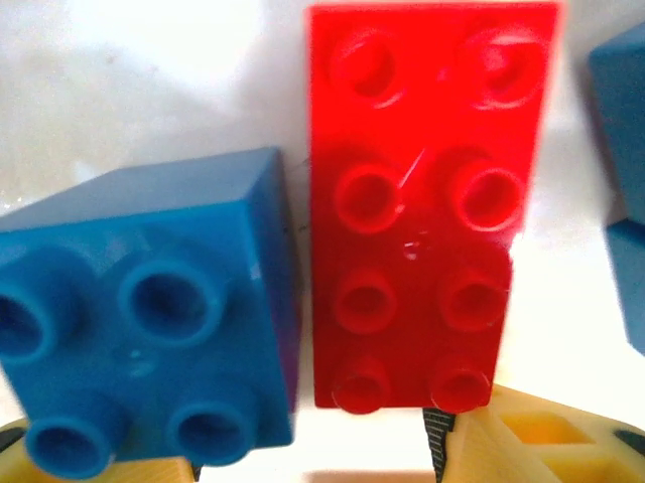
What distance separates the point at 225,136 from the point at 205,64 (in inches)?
0.48

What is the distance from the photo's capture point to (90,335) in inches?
1.62

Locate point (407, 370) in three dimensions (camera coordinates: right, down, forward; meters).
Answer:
(0.015, 0.021, 0.066)

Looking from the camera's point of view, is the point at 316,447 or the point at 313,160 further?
the point at 316,447

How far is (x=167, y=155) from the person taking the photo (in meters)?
0.07

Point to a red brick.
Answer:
(413,201)

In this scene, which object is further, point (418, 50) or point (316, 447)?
point (316, 447)

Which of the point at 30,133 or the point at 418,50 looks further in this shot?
the point at 30,133

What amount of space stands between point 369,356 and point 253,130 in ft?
0.14

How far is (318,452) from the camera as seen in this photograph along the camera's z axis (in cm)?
10.0

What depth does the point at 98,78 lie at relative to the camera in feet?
0.22

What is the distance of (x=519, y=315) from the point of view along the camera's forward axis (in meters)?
0.09

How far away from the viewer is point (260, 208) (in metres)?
0.04

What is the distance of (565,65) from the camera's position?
0.07 meters

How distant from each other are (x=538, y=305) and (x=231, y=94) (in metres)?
0.07

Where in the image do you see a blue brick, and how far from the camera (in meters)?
[142, 322], 0.037 meters

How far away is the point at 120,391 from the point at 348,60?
1.89 inches

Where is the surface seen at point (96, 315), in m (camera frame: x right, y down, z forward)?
(-0.022, 0.007, 0.040)

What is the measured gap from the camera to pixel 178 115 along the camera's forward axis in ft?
0.23
